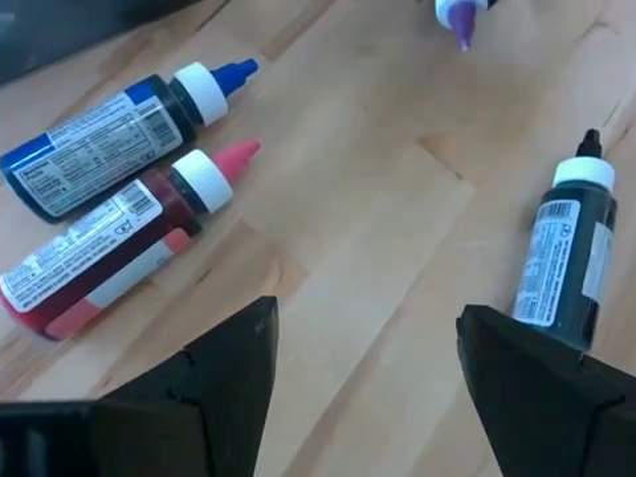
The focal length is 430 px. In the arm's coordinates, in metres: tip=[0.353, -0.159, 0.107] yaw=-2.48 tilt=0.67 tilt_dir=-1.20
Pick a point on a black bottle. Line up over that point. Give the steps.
Black bottle: at (567, 245)
Going straight down, the gripper lands at: (309, 340)
Offset right in the image ≈ 0.111 m
Offset up in the image ≈ 0.040 m
Image right, in the arm's axes = (cos(yaw), sin(yaw)) = (cos(-2.48), sin(-2.48)) = (-0.789, -0.614)
Image up, in the arm's axes = (-sin(yaw), cos(yaw)) = (0.614, -0.789)
Move = offset right × image right + offset up × image up = 0.111 × (-0.789, -0.614) + 0.040 × (0.614, -0.789) = (-0.063, -0.100) m
New position = tip + move = (0.353, -0.159) + (-0.063, -0.100) = (0.290, -0.259) m
Length of the move = √((-0.063)² + (-0.100)²) = 0.118 m
Lined up before moving (within 0.02 m)? 0.118 ≥ 0.02, so no
